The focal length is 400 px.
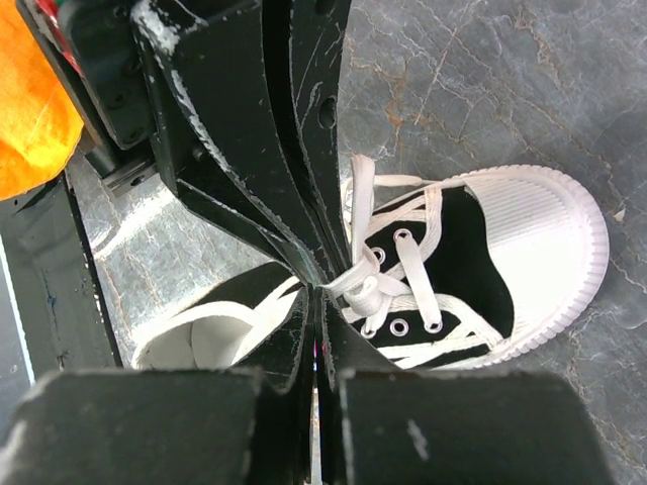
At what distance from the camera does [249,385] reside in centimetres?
3.4

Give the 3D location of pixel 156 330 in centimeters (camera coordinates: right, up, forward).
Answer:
(-8.8, -4.7, 20.9)

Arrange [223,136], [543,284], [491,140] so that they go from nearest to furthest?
[223,136], [543,284], [491,140]

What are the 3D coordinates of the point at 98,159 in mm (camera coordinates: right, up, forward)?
(-78, 29, 136)

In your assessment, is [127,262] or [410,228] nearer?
[410,228]

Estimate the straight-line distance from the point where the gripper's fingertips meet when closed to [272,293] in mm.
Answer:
47

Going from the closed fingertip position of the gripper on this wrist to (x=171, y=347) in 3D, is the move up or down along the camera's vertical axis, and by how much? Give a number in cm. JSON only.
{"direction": "down", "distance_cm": 4.1}

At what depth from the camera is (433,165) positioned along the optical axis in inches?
9.18

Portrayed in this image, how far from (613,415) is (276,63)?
0.732 ft

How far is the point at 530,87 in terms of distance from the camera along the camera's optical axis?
0.695 feet

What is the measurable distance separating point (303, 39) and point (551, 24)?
188 millimetres

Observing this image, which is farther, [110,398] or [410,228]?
[410,228]

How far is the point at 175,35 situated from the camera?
6.7 centimetres

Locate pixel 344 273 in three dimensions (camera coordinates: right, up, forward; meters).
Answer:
(0.008, -0.011, 0.149)

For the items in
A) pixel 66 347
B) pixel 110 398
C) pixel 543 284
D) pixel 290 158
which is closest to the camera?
pixel 110 398

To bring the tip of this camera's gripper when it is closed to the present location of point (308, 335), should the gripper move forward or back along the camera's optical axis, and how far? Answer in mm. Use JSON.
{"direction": "back", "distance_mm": 50}

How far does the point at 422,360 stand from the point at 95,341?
0.306m

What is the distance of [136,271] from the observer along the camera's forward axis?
33.9cm

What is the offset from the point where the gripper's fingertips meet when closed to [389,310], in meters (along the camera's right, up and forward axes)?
(0.034, -0.011, 0.040)

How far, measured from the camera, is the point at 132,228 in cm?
34.3

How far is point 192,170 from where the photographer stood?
13.7 centimetres

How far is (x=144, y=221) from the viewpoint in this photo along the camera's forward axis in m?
0.337

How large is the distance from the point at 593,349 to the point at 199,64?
0.219m

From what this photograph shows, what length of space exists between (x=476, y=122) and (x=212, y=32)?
0.189 meters

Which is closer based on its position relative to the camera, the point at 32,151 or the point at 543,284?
the point at 543,284

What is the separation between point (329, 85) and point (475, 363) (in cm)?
14.9

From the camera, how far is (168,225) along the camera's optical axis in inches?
12.78
